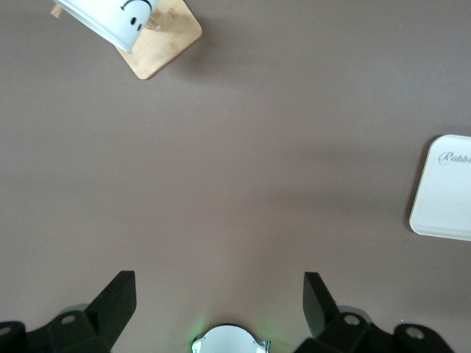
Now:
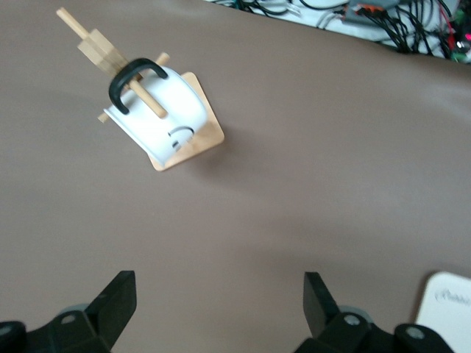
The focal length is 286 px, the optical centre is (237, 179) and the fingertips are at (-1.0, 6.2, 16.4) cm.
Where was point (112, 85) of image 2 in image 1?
out of view
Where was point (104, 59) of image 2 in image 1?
out of view
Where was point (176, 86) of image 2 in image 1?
out of view
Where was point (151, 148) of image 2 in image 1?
[107, 25]
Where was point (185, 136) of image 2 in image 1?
[143, 11]
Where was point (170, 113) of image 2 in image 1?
out of view
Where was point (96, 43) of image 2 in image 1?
out of view
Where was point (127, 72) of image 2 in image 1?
out of view
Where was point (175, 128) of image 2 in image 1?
[126, 0]
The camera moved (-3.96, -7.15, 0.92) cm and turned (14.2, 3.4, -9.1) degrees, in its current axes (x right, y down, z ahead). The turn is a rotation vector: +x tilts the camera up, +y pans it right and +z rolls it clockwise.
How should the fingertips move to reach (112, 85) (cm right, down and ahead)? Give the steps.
Same point in image 1: out of view, so can't triangulate
Depth by eye ≈ 27.7 cm
Right of the camera ≈ -12.3 cm
Down from the camera ≈ -9.2 cm
Offset = (right, down, depth) − fingertips = (-12.3, -9.2, 27.7) − (-1.0, 6.2, 16.4) = (-11.3, -15.4, 11.3) cm
Between the fingers? no
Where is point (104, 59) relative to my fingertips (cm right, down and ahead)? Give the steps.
Same point in image 1: out of view, so can't triangulate
Depth by eye ≈ 26.6 cm
Right of the camera ≈ -12.6 cm
Down from the camera ≈ -11.3 cm
Offset = (right, down, depth) − fingertips = (-12.6, -11.3, 26.6) − (-1.0, 6.2, 16.4) = (-11.6, -17.5, 10.2) cm
Between the fingers? no
